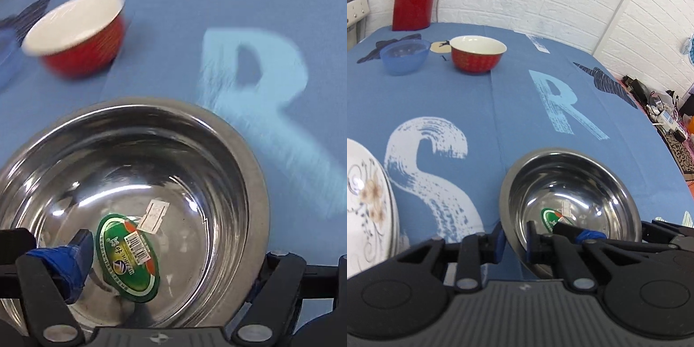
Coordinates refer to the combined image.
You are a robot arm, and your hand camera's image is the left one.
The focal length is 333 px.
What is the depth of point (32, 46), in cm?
30.6
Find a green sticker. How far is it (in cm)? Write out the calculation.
Pixel: (127, 261)
Edge pixels: (113, 213), (140, 303)
Apparent size = √((140 - 113)² + (303 - 213)²) = 94 px
Real size ≈ 4.3 cm
Distance from the camera = focal length × real size / apparent size = 333 × 4.3 / 94 = 15.2 cm
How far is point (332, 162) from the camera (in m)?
0.203
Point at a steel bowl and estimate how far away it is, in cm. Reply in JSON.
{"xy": [125, 156], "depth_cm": 17.9}
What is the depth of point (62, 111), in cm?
30.6
